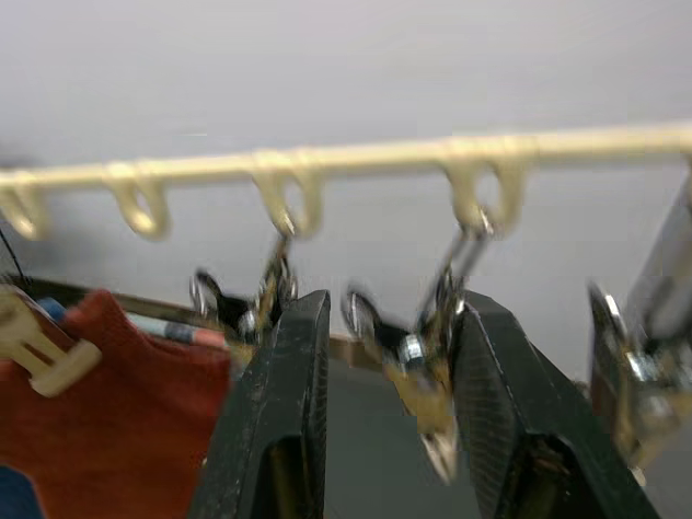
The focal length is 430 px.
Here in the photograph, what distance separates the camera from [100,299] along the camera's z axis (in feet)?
0.529

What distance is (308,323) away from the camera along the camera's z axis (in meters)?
0.081

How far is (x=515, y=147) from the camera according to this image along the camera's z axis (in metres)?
0.095

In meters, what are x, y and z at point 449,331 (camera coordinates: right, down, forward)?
(0.021, 0.014, 0.086)

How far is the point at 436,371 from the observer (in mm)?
89

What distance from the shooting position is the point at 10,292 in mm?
149

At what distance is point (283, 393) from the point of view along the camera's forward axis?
65 millimetres

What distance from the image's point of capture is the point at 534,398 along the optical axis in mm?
64

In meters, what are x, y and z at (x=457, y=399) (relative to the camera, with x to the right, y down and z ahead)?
(0.022, 0.027, 0.083)

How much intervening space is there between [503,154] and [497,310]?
1.34 inches

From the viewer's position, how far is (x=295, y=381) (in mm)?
67

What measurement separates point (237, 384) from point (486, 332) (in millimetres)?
45

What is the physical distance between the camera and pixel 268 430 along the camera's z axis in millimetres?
60

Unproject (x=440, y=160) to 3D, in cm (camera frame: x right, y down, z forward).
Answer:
(2.1, -2.2, 9.6)
